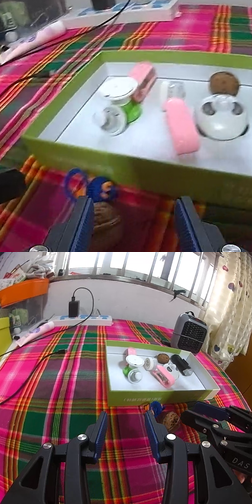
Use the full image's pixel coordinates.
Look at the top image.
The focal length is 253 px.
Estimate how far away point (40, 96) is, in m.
0.305
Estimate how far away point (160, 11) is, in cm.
41.2
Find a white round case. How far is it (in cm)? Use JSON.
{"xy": [222, 118], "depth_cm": 18.8}
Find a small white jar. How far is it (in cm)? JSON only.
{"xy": [111, 120], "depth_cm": 21.3}
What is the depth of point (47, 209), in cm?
17.7
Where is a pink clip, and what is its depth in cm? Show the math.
Position in the image: (180, 126)
Edges: (168, 129), (194, 122)
Apparent size = √((194 − 168)² + (129 − 122)²) = 27 px
True size ≈ 2.0 cm
Distance = focal length × true size ÷ apparent size = 253 × 2.0 ÷ 27 = 18.7 cm
